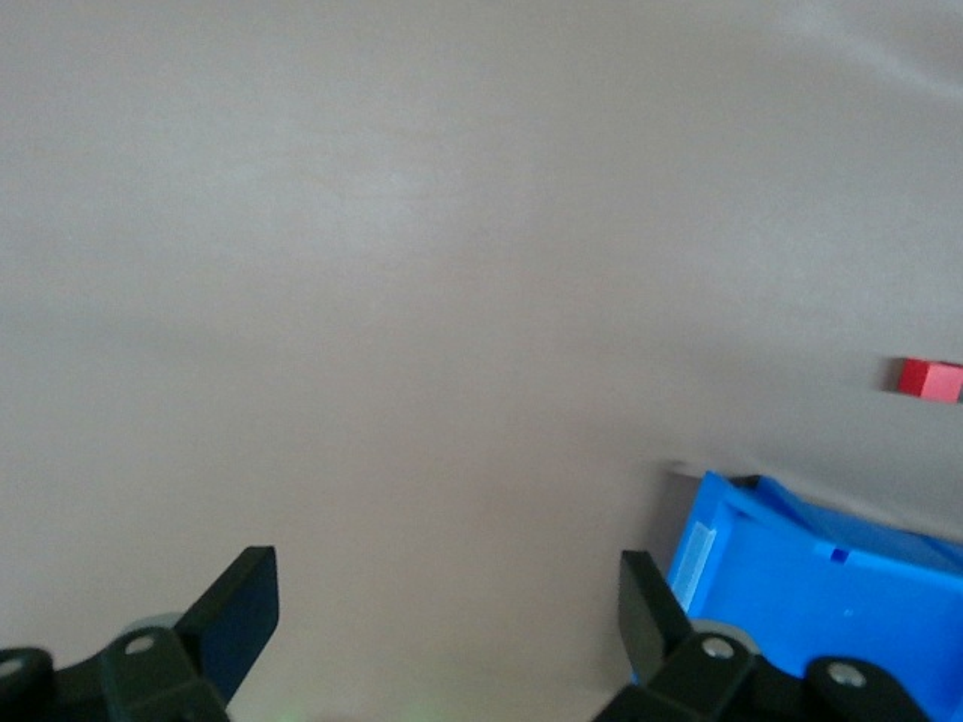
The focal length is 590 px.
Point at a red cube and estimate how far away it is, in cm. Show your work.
Pixel: (926, 378)
Edges: (928, 399), (933, 361)
Size in the image = √((933 − 928)² + (399 − 361)²) = 38 px
True size ≈ 3.5 cm
Distance = focal length × true size ÷ size in the image = 590 × 3.5 ÷ 38 = 54.3 cm
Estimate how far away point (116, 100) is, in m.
0.585
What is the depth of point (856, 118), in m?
0.526
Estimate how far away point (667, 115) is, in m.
0.542
